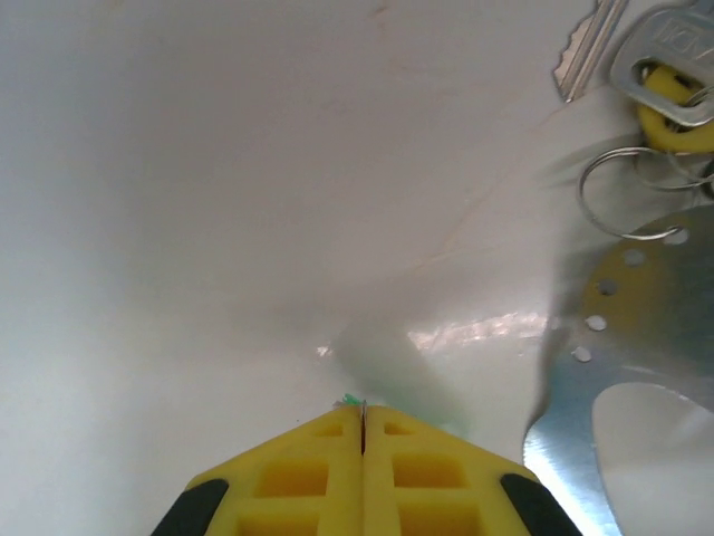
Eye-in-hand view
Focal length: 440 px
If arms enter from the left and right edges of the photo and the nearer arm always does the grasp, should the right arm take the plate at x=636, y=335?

yes

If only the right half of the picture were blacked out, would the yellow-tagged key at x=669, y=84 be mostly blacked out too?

yes

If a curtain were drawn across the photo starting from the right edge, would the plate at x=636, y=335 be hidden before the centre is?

yes

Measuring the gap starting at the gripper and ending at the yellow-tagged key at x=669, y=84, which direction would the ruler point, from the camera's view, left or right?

right

